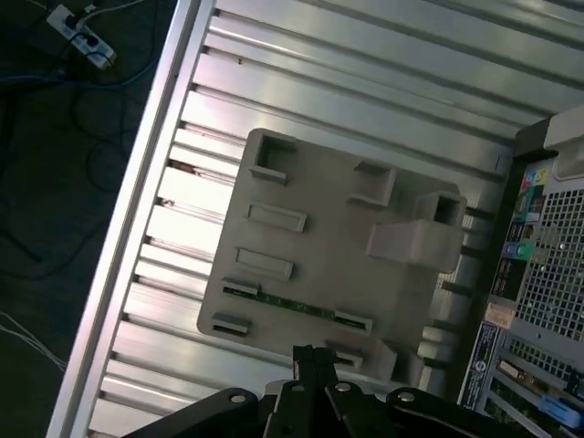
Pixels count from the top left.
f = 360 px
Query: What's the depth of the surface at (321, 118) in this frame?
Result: The camera is 36.2 centimetres from the surface at (321, 118).
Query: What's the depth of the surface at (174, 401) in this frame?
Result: Around 35.6 centimetres.
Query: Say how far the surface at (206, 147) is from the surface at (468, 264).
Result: Around 28.9 centimetres.
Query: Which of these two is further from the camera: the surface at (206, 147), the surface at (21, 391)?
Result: It's the surface at (21, 391).
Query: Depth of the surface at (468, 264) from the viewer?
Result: It's about 36.4 centimetres away.
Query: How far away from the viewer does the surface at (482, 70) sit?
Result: About 36.5 centimetres.
